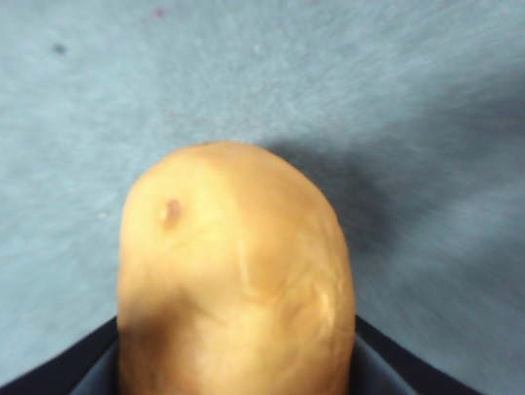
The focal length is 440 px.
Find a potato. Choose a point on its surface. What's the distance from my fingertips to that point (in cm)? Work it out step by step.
Where the fingertips would meet: at (241, 315), depth ≈ 13.4 cm
Potato: at (237, 296), depth ≈ 8.0 cm
Forward = object depth − fingertip depth = 8.0 − 13.4 = -5.4 cm
Right of the fingertips ≈ -0.1 cm
Down from the fingertips ≈ -1.4 cm
Distance = √(forward² + right² + down²) = √((-5.4)² + (-0.1)² + (-1.4)²) = 5.6 cm
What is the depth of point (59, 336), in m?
0.160
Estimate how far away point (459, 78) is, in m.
0.130
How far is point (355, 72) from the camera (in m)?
0.134
